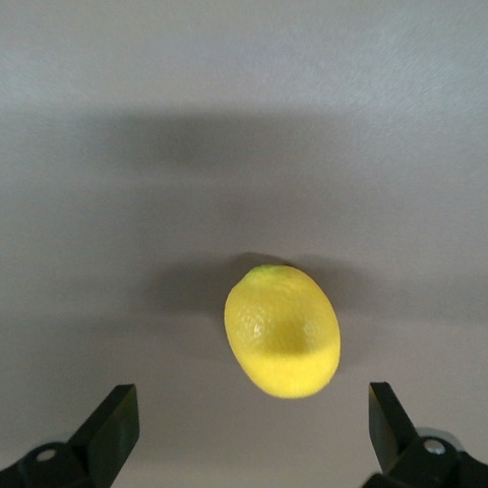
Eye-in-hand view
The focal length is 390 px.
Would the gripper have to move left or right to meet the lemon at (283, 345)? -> right
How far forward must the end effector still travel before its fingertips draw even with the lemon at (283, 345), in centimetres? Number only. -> 5.7
